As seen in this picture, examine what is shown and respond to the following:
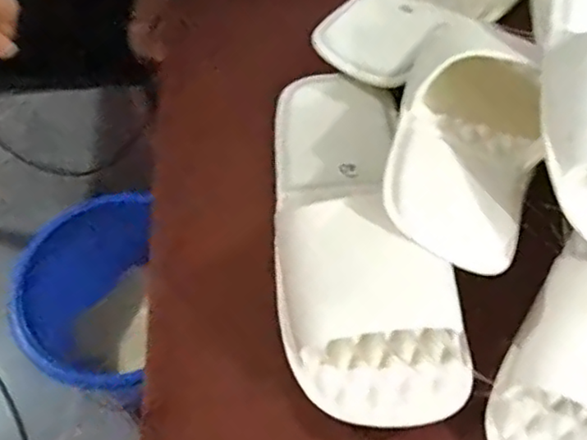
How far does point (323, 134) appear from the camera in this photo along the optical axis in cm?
41.5

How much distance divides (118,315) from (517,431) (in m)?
0.834

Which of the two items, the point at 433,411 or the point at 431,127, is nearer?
the point at 433,411

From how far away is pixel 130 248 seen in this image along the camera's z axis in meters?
1.031

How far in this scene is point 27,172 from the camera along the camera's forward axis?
1.277 meters

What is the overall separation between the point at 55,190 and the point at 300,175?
0.971m

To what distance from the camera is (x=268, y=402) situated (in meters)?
0.341

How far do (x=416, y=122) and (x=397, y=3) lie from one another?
0.458 ft

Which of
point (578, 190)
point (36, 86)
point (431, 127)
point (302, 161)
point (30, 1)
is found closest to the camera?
point (578, 190)

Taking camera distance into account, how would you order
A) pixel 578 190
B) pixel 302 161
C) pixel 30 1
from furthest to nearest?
pixel 30 1, pixel 302 161, pixel 578 190

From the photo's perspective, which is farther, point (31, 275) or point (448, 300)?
point (31, 275)

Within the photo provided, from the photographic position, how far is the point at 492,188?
35.8 cm

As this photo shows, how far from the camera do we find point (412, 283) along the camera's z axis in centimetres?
33.9

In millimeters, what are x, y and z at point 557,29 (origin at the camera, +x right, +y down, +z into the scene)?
(152, -110, 360)

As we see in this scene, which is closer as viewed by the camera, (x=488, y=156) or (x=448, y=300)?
(x=448, y=300)

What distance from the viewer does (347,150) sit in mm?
407

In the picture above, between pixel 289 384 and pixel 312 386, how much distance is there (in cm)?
1.3

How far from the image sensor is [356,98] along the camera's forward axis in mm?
425

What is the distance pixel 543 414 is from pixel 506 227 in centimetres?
10.0

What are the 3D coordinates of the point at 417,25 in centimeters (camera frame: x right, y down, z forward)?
(8.8, -13.8, 45.1)

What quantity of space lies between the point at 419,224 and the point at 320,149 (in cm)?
11.7

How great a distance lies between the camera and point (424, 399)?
12.96 inches

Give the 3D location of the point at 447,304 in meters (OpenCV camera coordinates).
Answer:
(0.083, 0.045, 0.339)
